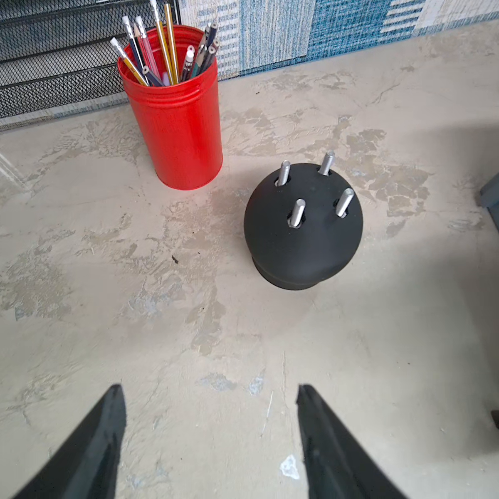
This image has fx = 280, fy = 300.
Were the tall red cylindrical cup dragged directly away from the gripper, would it drift left or right in this view?
left
If horizontal pixel positions are counted from the image's left edge, is the bare screw seen at (294, 221)'s value larger or smaller than the gripper's?
larger
Suppose wrapping paper unrolled sideways across the frame reached the bare screw seen at (294, 221) first and the tall red cylindrical cup second. Which edge, right or left, did it start at?
right
Scanning the photo from top to bottom, which of the bare screw seen at (294, 221) or the tall red cylindrical cup would you reach first?
the tall red cylindrical cup
